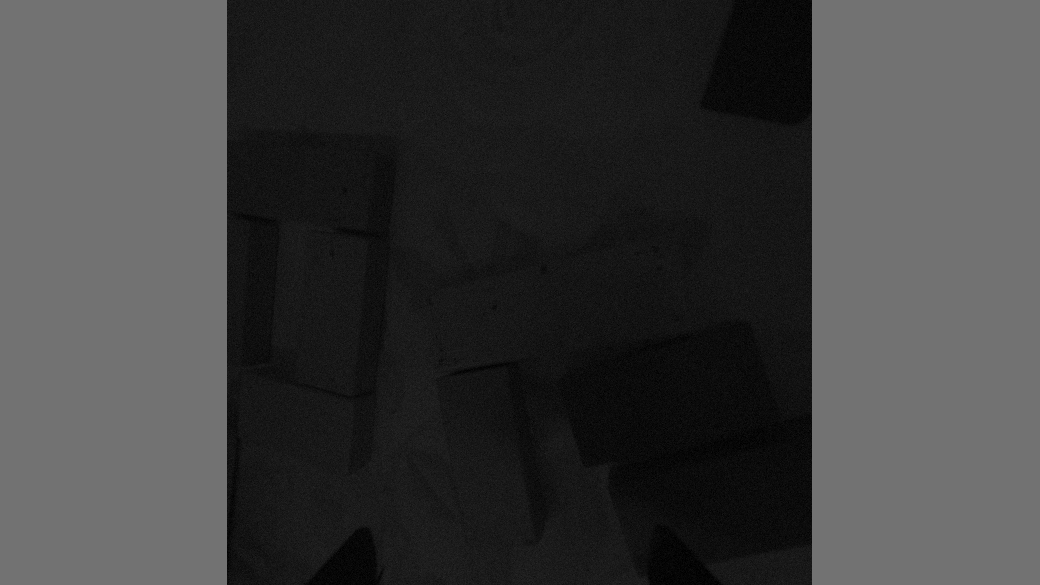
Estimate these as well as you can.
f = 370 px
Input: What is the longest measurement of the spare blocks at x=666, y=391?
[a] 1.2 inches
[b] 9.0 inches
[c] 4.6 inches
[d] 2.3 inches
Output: [d]
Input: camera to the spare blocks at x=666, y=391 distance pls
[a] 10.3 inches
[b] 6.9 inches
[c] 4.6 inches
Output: [c]
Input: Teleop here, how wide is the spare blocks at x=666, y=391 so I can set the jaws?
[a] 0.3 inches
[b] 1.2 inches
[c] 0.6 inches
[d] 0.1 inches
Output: [b]
